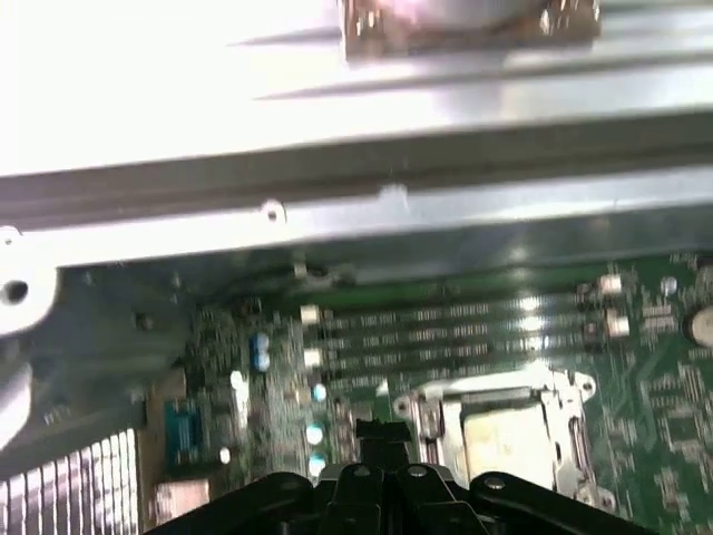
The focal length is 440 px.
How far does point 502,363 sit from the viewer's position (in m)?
0.227

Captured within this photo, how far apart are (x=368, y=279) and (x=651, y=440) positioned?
0.546 ft

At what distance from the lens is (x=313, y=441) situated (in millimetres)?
216

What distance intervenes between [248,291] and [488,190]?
6.55 inches

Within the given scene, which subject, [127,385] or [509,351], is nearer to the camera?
[127,385]

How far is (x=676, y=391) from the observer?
0.741ft

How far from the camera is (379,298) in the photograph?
9.17 inches

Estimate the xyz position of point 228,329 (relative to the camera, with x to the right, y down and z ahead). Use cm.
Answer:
(-6.7, 3.0, 23.2)

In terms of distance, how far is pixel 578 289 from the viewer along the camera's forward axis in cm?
23.1

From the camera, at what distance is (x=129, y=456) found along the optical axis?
0.597ft

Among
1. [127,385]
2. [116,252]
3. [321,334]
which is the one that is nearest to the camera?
[116,252]

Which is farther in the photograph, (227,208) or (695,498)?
(695,498)

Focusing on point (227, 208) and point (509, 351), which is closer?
point (227, 208)

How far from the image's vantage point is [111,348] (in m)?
0.130

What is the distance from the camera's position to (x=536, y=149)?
0.278 ft

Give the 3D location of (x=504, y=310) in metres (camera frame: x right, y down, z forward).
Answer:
(0.077, 0.020, 0.231)

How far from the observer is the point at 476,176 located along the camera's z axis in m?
0.085

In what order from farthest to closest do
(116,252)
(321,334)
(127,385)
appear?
(321,334) → (127,385) → (116,252)

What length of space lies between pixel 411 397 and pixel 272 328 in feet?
0.264

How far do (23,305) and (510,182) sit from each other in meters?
0.095

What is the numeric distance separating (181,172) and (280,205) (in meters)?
0.020

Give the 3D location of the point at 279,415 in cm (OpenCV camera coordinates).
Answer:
(-4.0, 7.3, 22.5)

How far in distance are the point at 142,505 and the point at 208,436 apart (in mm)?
44
